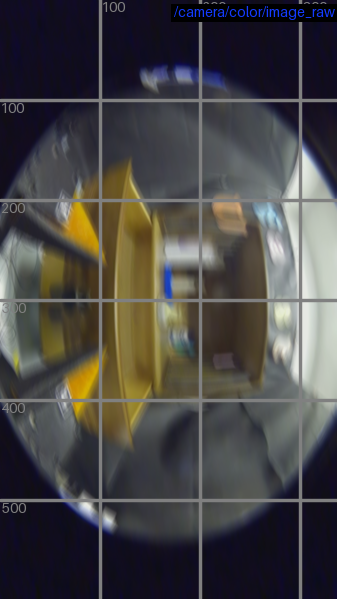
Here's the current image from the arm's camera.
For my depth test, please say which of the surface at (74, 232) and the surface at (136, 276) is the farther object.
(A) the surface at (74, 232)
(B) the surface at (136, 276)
(B) the surface at (136, 276)
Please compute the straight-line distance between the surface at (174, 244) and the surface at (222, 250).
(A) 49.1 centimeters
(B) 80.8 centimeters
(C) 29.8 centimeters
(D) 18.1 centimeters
(C) 29.8 centimeters
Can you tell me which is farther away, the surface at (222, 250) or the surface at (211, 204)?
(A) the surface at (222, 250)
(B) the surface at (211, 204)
(B) the surface at (211, 204)
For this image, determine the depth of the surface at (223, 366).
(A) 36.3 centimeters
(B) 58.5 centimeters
(B) 58.5 centimeters
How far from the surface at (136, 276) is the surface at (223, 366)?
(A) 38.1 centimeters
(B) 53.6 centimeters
(B) 53.6 centimeters
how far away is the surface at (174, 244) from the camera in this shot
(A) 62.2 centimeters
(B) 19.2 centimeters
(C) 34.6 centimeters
(A) 62.2 centimeters
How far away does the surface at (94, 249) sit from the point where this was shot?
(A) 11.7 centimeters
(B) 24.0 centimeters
(A) 11.7 centimeters
